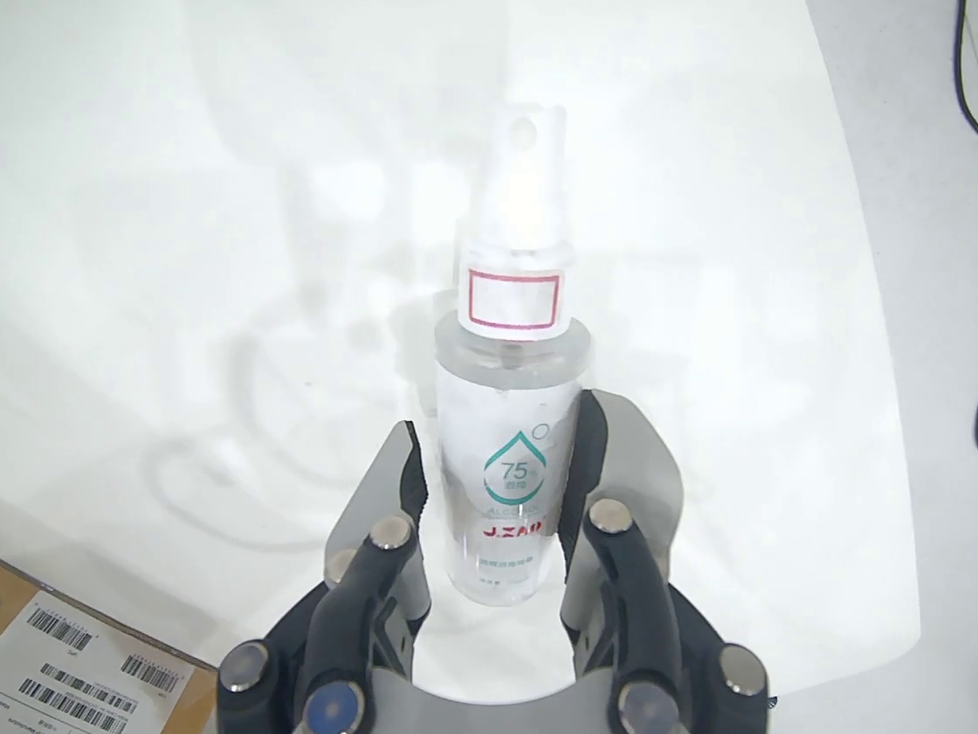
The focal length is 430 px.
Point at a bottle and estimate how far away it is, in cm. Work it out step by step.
Pixel: (510, 353)
Endpoints: (436, 357), (589, 352)
Span in the image = √((589 − 436)² + (357 − 352)²) = 153 px
Actual span ≈ 3.6 cm
Depth = focal length × actual span ÷ span in the image = 430 × 3.6 ÷ 153 = 10.1 cm
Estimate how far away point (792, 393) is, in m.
0.137
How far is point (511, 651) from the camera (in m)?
0.236
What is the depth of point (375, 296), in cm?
12.2
